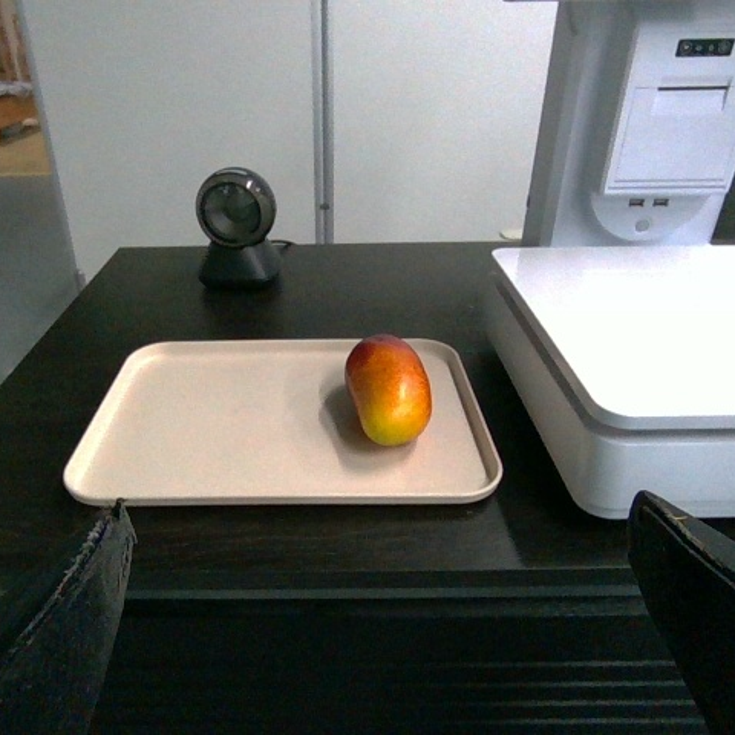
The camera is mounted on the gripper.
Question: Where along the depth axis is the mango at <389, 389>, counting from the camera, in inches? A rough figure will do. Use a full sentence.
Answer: In this image, the depth of the mango at <389, 389> is roughly 18 inches.

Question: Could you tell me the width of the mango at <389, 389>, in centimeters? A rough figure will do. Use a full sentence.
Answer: Width-wise, the mango at <389, 389> comes in at 6 centimeters.

